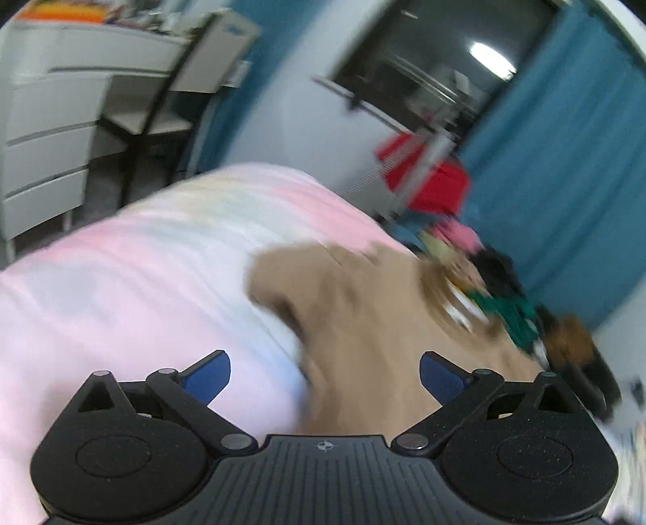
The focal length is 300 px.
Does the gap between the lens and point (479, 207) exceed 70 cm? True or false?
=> True
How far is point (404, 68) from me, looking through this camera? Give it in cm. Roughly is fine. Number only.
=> 126
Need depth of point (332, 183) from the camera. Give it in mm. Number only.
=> 1509
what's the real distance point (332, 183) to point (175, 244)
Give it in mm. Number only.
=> 1372
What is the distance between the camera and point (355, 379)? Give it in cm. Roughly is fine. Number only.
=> 22
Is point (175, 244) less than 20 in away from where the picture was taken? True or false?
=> True
